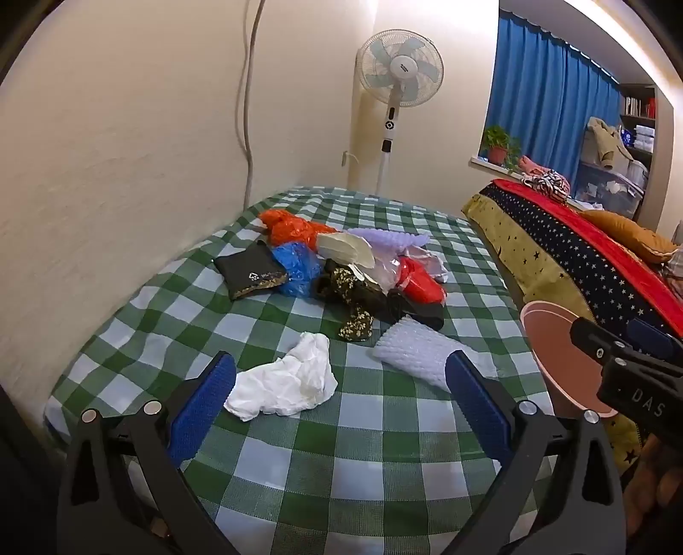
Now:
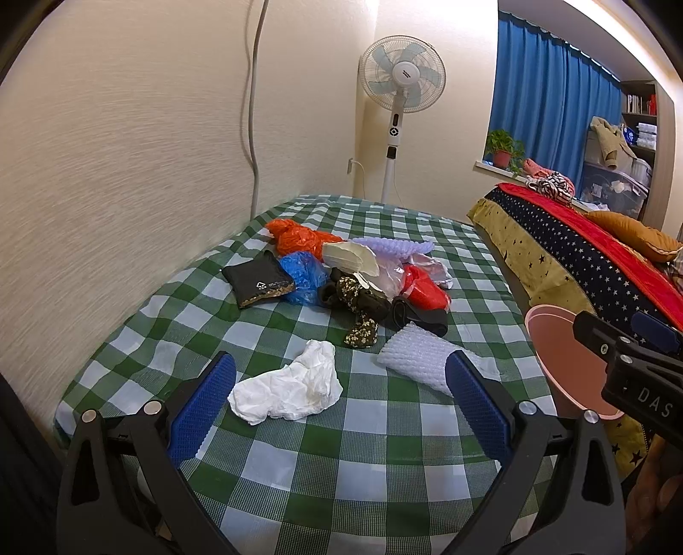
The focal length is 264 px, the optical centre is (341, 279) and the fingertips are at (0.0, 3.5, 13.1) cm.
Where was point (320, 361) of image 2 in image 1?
[314, 355]
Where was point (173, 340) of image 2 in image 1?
[163, 332]
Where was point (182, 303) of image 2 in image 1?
[173, 295]
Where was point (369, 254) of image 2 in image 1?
[364, 246]
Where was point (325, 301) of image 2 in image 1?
[319, 293]
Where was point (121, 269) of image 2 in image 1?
[111, 259]
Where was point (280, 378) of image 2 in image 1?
[273, 372]
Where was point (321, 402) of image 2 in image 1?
[315, 397]
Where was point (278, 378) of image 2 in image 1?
[271, 372]
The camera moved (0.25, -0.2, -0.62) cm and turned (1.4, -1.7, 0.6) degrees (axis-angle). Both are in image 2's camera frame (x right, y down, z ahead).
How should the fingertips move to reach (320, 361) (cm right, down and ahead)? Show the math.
Same point in image 1: (314, 355)
Lens distortion: small
Without the rotation = (314, 355) rotated by (-1.4, 1.7, -0.6) degrees = (323, 362)
Parallax in x = 323 - 320 = 3 px, too small to triangulate
Depth ~ 20.1 cm
Right of the camera ~ -1.7 cm
Down from the camera ~ 6.5 cm
Offset = (right, down, depth) - fingertips = (-1.7, 6.5, 20.1) - (0.0, 3.5, 13.1) = (-1.7, 3.0, 7.0) cm
Is that point where the fingertips would close? no
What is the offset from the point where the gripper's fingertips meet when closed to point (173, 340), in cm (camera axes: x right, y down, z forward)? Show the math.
Same point in image 1: (163, 332)
Lens distortion: too large to triangulate
Depth ~ 20.4 cm
Right of the camera ~ -15.6 cm
Down from the camera ~ 5.7 cm
Offset = (right, down, depth) - fingertips = (-15.6, 5.7, 20.4) - (0.0, 3.5, 13.1) = (-15.6, 2.2, 7.3) cm
Is that point where the fingertips would close? no
